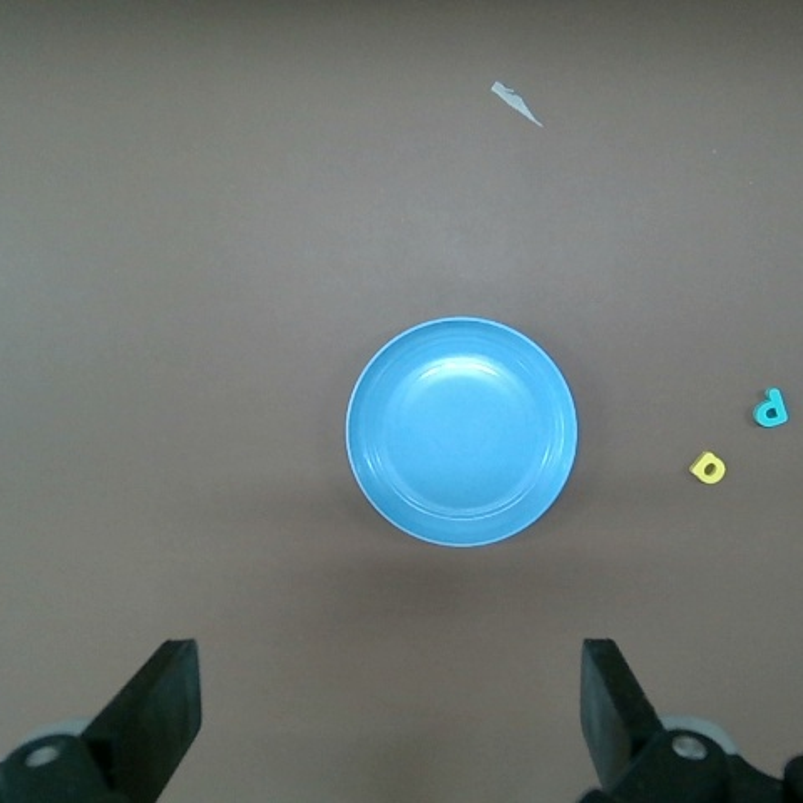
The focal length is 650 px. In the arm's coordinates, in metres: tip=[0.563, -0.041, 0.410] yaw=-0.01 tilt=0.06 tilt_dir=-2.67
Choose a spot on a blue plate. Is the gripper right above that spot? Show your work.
Blue plate: at (459, 417)
Spot straight below the gripper: (447, 424)
Offset right in the image ≈ 0.010 m
Offset up in the image ≈ 0.007 m
Image right, in the arm's axes = (cos(yaw), sin(yaw)) = (cos(-0.01), sin(-0.01)) = (1.000, -0.010)
Image up, in the arm's axes = (-sin(yaw), cos(yaw)) = (0.010, 1.000)
Move = offset right × image right + offset up × image up = 0.010 × (1.000, -0.010) + 0.007 × (0.010, 1.000) = (0.010, 0.007) m
Goal = tip + move = (0.563, -0.041) + (0.010, 0.007) = (0.573, -0.034) m
Distance to move = √(0.010² + 0.007²) = 0.012 m
Lined up (within 0.02 m)? 0.012 < 0.02, so yes
